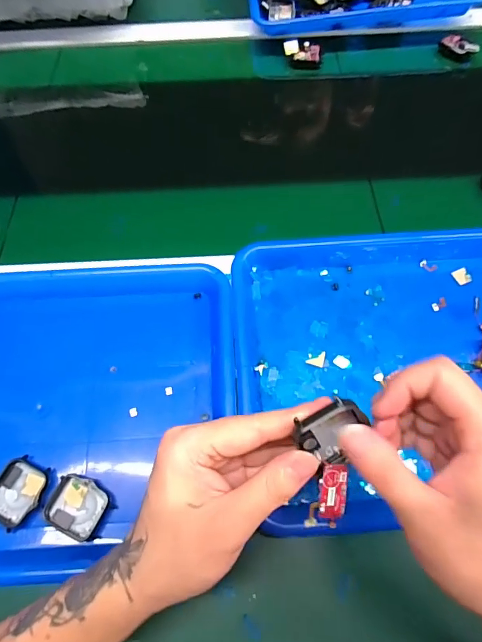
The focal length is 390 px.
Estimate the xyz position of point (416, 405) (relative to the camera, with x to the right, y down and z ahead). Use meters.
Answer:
(0.102, 0.049, 0.229)

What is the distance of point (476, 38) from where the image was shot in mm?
567

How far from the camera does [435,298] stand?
37.8cm

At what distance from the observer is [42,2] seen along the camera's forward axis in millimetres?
563

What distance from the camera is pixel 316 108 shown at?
1.00m

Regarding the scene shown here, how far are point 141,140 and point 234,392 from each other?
1.52 m

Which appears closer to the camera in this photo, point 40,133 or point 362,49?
point 362,49

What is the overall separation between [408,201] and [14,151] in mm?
1447

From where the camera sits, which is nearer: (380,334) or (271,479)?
(271,479)

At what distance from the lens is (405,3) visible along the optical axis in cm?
56.1

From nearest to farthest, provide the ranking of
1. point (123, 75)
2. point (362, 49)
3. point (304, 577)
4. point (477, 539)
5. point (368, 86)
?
point (477, 539), point (304, 577), point (362, 49), point (123, 75), point (368, 86)

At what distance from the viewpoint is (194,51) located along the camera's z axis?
0.64 m

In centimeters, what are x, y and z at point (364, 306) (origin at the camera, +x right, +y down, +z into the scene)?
(11.7, -1.4, 37.3)

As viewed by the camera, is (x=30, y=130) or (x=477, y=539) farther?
(x=30, y=130)

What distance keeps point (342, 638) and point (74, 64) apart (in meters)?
0.82

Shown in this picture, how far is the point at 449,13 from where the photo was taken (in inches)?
21.71

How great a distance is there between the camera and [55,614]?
20.9 centimetres

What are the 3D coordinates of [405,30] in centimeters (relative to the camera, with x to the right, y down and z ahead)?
(23.9, -42.2, 57.3)

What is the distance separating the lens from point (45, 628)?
0.21m

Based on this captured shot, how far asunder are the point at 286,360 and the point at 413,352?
0.11m

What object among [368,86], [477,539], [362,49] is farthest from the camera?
[368,86]

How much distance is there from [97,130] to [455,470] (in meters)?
1.68

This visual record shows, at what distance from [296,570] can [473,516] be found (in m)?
0.17
